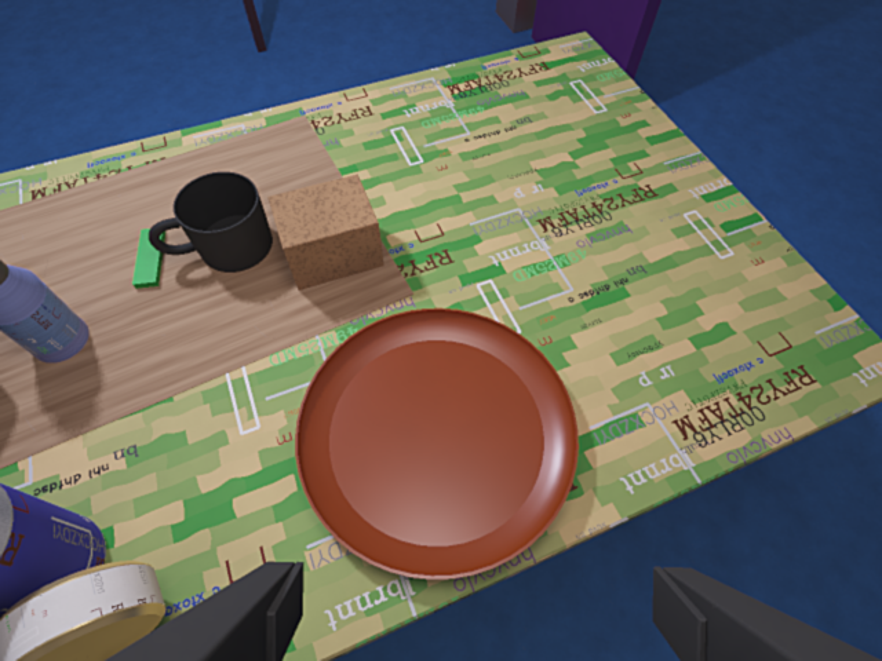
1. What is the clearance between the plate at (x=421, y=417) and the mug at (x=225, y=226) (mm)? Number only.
134
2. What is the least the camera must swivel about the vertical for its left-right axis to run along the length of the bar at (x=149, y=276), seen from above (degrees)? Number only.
81
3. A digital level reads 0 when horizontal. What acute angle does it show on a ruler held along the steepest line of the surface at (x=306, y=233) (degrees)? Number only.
1
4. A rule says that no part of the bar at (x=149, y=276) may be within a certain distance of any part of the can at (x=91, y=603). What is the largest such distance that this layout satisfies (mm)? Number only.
260
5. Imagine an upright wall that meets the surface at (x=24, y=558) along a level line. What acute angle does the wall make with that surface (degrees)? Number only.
0
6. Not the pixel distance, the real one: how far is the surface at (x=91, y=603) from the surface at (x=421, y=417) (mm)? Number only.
243
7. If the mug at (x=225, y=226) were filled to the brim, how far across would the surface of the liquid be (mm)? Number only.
72
